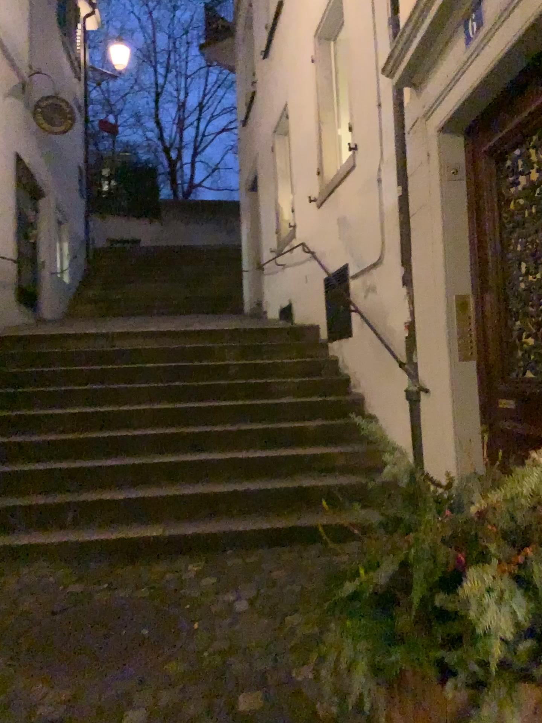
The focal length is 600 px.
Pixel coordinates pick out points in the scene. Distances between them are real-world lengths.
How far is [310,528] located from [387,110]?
265cm

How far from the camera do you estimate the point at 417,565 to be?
1205mm

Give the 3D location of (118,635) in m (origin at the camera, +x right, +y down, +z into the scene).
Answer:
(-0.63, 1.18, 2.52)

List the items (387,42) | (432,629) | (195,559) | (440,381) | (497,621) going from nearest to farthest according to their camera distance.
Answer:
(497,621) < (432,629) < (440,381) < (195,559) < (387,42)

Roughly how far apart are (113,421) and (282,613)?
98.2 inches

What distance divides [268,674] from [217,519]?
1541 mm

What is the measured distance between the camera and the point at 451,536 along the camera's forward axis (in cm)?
123

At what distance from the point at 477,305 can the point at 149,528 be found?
7.28 ft

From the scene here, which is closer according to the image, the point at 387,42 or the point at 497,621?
the point at 497,621

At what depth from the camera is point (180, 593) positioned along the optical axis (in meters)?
2.89

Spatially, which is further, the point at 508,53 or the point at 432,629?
the point at 508,53

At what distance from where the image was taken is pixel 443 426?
3010 mm

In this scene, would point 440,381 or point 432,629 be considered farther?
point 440,381

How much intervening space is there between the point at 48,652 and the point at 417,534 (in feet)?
6.09

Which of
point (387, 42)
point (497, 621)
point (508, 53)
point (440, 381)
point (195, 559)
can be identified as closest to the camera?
point (497, 621)

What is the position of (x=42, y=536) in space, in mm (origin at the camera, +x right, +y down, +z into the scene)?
(-1292, 1039, 3416)

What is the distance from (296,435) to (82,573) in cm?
183

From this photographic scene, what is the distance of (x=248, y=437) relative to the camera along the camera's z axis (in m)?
4.43

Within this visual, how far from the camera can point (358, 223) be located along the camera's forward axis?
4.63m

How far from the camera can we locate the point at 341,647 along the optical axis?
1.21 meters

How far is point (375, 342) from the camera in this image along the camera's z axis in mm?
4250

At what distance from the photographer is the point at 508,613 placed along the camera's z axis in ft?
3.29

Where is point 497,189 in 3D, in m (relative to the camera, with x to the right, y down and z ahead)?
(1.03, -0.74, 2.72)
